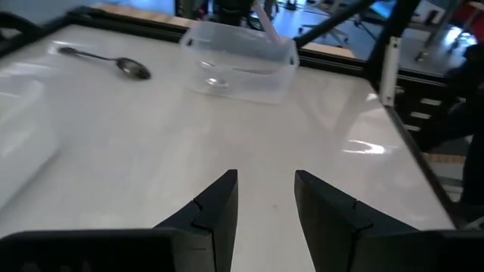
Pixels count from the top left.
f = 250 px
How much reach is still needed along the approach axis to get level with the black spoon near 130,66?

Close to 37.6 centimeters.

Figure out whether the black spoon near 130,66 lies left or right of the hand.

Left, judging by the image.

